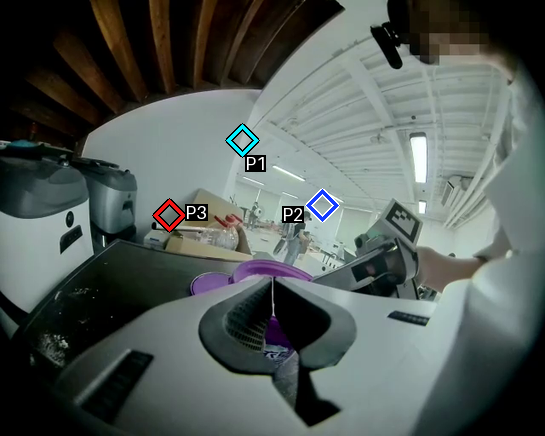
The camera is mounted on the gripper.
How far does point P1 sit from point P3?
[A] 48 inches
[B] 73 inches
[A] 48 inches
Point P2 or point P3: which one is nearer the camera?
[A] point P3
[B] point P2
[A] point P3
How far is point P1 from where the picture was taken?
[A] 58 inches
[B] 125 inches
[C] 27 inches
[A] 58 inches
